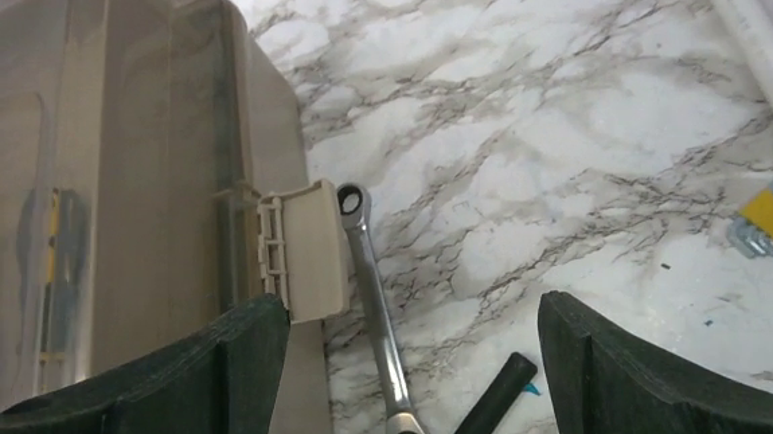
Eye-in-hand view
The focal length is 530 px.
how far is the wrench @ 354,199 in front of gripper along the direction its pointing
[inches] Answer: Looks like 8.9in.
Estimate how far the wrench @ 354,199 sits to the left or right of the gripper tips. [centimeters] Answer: Just about 5.8cm left.
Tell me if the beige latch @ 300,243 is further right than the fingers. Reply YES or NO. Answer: NO
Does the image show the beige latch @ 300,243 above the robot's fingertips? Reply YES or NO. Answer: YES.
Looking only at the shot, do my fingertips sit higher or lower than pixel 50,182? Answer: In the shot, the fingertips appear lower than pixel 50,182.
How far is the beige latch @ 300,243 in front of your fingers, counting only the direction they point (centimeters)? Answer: 13.6cm in the pointing direction.
